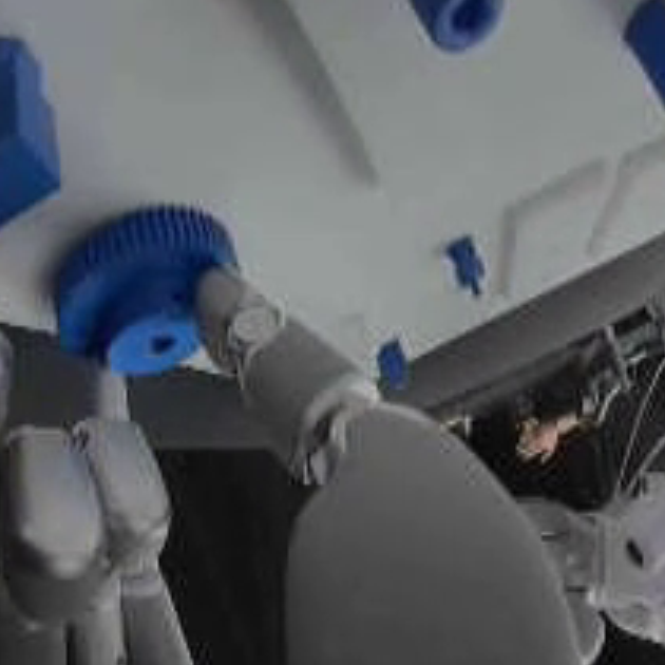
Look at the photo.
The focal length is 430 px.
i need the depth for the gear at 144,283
about 0.107 metres
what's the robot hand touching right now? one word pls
Gear
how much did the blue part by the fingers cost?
I can't tell its price from a photo.
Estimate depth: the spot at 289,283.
about 0.178 metres
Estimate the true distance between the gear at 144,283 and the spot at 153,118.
about 0.037 metres
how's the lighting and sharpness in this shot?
Dim and a bit blurry
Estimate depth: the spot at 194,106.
about 0.089 metres
